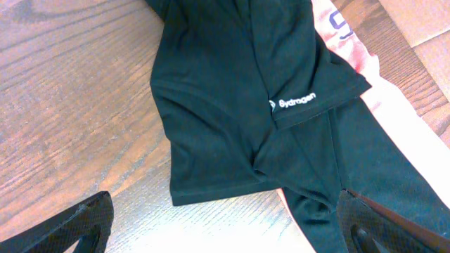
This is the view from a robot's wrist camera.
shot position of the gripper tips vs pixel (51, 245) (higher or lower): Higher.
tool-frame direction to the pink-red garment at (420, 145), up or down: Down.
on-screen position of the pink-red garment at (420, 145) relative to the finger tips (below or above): Above.
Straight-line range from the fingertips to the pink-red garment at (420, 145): 377 mm.
